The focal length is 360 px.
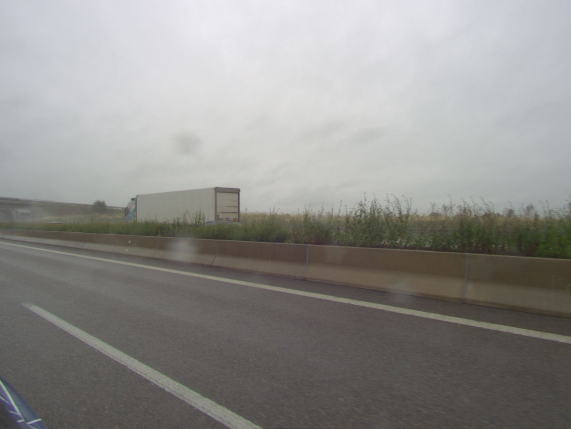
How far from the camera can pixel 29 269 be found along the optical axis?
10.9m

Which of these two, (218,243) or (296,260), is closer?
(296,260)

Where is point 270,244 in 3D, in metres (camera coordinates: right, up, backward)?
(-0.42, -0.82, -10.10)

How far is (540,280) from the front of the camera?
5.43 meters

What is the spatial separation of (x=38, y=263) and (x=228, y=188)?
16.0 metres

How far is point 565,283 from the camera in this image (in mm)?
5219

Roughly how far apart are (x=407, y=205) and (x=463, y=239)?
6.28 ft

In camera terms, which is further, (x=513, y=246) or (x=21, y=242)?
(x=21, y=242)

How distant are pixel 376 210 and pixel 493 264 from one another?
3.31 metres

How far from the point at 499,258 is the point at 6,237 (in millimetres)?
33422

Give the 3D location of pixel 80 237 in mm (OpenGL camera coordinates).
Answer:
(-10467, -1113, -18203)

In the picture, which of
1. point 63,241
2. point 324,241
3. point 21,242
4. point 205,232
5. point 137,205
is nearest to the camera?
point 324,241

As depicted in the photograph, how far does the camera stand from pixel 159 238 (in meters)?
13.2

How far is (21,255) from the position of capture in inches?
618

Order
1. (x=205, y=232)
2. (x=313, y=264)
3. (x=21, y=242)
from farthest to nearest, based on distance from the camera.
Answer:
(x=21, y=242) > (x=205, y=232) > (x=313, y=264)

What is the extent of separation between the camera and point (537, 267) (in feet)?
18.0

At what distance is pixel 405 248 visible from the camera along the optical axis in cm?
787

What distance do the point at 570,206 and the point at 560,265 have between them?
1.98 m

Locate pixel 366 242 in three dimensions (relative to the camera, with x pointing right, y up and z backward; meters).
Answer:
(1.83, -0.61, -8.03)

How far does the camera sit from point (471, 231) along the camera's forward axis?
6.94 metres

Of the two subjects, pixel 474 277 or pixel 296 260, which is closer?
pixel 474 277

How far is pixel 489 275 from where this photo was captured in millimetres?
5876

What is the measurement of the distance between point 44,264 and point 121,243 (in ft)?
10.3
